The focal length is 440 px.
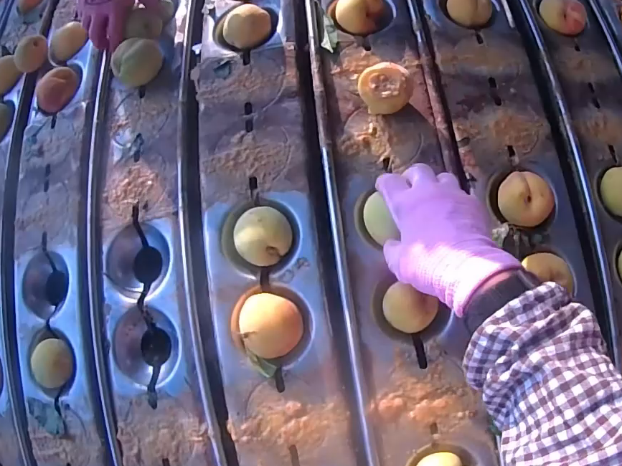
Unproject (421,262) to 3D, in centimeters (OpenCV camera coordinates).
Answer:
(8.7, 2.3, 33.9)

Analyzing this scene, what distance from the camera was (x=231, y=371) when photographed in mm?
427

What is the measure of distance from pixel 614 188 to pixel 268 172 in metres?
0.387

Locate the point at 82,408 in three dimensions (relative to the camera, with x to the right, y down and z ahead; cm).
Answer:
(-27.3, 18.2, 42.8)

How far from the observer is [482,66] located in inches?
18.68

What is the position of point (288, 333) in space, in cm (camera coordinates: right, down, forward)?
(-2.2, 9.5, 41.7)

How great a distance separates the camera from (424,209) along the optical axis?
349mm

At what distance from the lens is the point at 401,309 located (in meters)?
0.406

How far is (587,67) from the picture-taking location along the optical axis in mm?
474

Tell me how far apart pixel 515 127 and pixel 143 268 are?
595 millimetres

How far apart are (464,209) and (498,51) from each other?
264mm

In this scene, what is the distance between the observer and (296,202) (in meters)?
0.458

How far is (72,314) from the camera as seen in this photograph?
0.456 meters

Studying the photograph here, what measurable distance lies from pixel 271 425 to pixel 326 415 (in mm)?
57

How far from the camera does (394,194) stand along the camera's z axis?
38.7 cm

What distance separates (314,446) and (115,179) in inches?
14.81

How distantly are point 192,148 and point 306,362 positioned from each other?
267 millimetres

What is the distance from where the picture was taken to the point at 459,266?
31.4 centimetres
